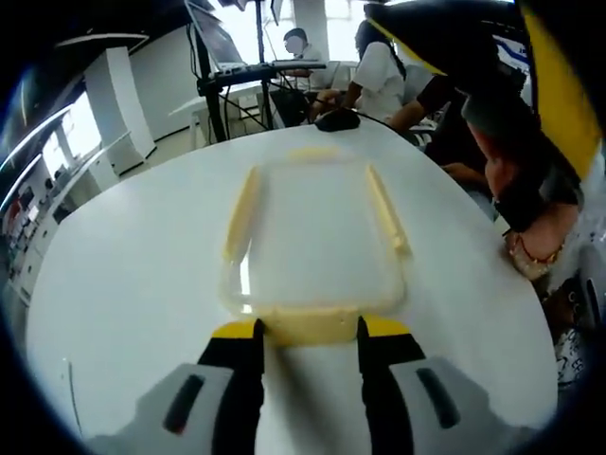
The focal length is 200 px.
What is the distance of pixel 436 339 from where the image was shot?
103 millimetres

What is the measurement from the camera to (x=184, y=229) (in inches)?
7.84

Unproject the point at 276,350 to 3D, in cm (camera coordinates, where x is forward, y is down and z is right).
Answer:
(10.9, 7.9, -2.0)

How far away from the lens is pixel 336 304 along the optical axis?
132 mm

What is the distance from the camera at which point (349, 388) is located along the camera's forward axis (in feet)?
0.30

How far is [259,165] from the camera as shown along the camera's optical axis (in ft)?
0.90

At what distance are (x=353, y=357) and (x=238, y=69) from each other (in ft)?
1.69

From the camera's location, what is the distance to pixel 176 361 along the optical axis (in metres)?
0.10

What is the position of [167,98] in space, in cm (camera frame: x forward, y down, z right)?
(275.1, -268.2, -292.5)

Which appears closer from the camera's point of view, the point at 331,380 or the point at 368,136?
the point at 331,380

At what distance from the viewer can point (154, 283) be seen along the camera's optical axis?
151 millimetres

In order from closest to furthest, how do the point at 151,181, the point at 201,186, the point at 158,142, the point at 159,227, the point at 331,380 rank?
the point at 331,380 < the point at 159,227 < the point at 201,186 < the point at 151,181 < the point at 158,142

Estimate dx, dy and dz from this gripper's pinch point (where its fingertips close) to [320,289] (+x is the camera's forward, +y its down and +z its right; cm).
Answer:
(1.7, -0.4, 1.3)

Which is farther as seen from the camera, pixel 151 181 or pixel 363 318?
pixel 151 181

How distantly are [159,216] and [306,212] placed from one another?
0.20 metres

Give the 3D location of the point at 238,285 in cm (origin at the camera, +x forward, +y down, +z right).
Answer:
(14.8, 4.7, -5.5)

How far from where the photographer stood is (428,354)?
0.10 metres

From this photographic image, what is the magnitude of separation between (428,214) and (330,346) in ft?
0.53

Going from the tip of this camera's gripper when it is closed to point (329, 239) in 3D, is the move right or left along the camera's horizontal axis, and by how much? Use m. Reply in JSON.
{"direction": "right", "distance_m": 0.023}

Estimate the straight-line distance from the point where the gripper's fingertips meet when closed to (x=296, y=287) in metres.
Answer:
0.02

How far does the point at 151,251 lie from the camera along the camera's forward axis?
0.18 meters

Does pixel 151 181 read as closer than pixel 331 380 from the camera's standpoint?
No

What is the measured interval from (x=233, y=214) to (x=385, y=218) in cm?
15.6

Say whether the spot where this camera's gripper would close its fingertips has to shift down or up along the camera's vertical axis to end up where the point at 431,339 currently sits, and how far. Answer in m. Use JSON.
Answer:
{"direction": "down", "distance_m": 0.030}

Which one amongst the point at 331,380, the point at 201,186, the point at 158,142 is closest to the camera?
the point at 331,380

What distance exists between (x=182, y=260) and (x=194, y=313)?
6.2 centimetres

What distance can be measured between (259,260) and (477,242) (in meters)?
0.22
